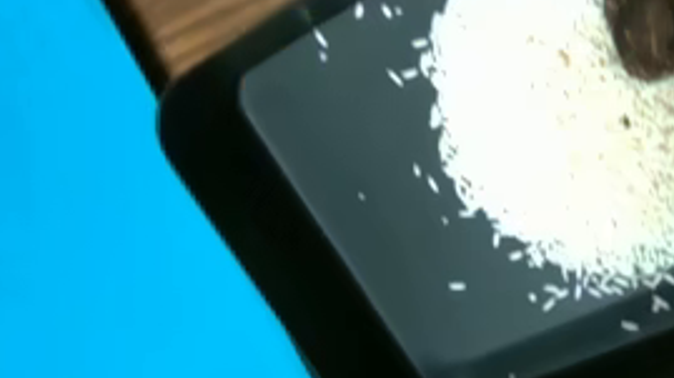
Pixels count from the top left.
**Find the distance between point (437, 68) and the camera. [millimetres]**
292 millimetres, roughly.

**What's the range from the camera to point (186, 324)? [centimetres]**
About 39.3 centimetres from the camera.

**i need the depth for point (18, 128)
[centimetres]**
It's about 38.5 centimetres away.

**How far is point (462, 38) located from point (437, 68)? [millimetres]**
Around 15 millimetres, point to point.

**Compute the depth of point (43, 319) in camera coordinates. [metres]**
Roughly 0.428 metres from the viewpoint.

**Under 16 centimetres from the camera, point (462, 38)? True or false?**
false

